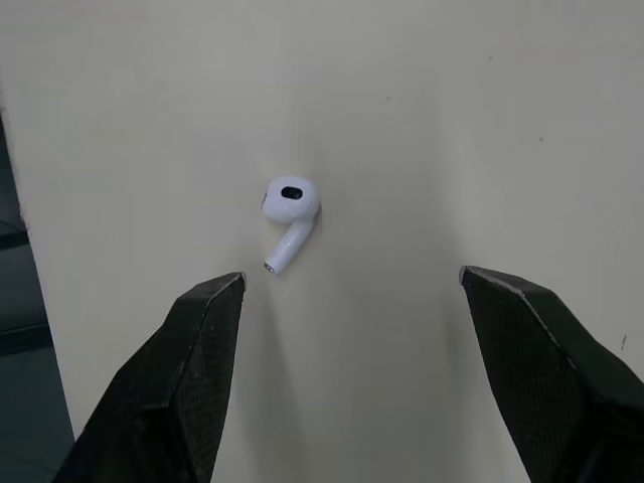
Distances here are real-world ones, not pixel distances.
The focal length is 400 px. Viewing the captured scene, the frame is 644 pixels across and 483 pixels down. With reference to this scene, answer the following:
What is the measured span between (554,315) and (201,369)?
0.208 ft

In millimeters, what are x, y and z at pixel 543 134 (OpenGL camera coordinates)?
(75, 37, -131)

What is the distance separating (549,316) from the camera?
69 millimetres

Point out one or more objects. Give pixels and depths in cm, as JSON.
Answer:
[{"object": "loose earbud", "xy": [288, 206], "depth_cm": 11.9}]

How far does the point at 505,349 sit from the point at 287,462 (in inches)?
3.46

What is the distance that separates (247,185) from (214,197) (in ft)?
0.04

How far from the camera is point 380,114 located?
0.408 feet

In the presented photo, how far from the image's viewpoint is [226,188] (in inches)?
4.80

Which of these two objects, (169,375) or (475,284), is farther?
(475,284)

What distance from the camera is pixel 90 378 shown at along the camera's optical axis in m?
0.13

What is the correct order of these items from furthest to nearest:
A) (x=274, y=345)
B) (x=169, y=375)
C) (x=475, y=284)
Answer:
(x=274, y=345)
(x=475, y=284)
(x=169, y=375)

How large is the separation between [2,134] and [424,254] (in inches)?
5.35

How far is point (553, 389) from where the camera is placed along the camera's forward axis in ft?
0.21

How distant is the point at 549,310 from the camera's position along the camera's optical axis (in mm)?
70

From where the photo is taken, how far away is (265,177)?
0.12 meters

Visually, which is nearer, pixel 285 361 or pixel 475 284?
pixel 475 284

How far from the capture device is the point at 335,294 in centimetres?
12.9

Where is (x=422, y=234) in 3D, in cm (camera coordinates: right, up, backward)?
(3.3, 0.3, -13.0)
